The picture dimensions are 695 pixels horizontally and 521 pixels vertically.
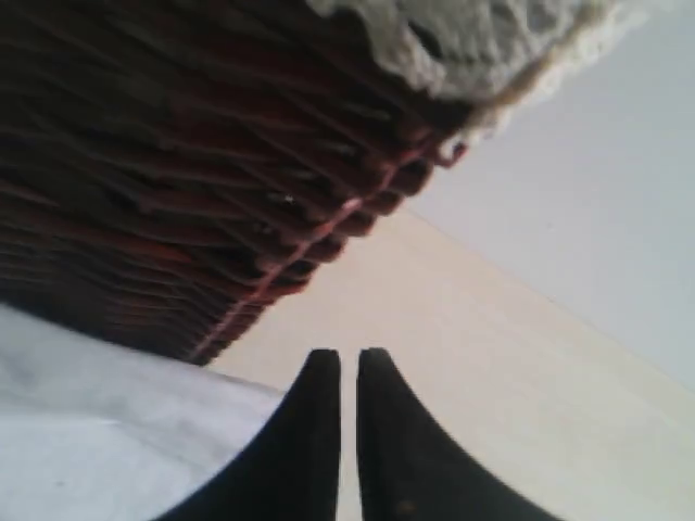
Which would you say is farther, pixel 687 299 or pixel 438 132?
pixel 687 299

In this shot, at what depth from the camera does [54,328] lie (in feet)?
0.83

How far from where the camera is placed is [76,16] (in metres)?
0.09

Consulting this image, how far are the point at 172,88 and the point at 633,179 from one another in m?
0.41

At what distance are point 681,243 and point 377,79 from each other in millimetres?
464

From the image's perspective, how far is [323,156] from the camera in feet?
0.36

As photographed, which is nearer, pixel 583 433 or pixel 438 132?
pixel 438 132

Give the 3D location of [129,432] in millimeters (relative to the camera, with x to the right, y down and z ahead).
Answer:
(-128, 115, 320)

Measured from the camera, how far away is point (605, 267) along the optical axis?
503 mm

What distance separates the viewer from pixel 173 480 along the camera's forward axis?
32.0cm

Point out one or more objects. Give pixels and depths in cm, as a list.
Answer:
- shirt [110,433]: 31.4 cm

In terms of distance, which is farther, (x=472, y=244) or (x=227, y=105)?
(x=472, y=244)

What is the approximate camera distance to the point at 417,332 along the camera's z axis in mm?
460

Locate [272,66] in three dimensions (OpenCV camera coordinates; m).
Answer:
(-0.012, -0.029, 0.089)

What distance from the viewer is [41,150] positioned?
13.0 centimetres

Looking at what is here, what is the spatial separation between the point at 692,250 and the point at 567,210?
0.11m

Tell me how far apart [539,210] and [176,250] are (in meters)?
0.38

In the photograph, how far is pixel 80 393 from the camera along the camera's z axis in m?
0.32
